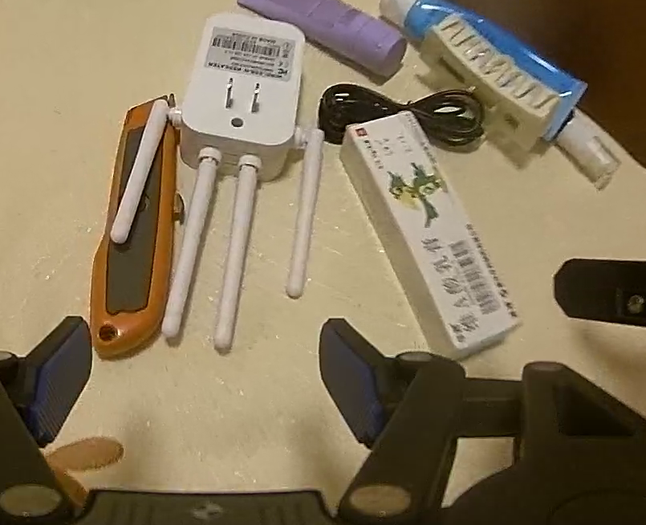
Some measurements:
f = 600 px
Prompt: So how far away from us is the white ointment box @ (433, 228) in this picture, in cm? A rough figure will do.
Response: 28

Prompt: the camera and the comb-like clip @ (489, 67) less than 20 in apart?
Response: Yep.

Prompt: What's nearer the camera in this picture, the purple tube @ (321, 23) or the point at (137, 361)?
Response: point at (137, 361)

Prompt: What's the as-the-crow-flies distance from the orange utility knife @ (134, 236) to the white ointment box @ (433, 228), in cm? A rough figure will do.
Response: 14

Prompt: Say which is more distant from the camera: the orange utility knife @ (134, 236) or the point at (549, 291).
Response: point at (549, 291)

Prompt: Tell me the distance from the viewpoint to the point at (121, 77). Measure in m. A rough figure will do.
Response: 0.32

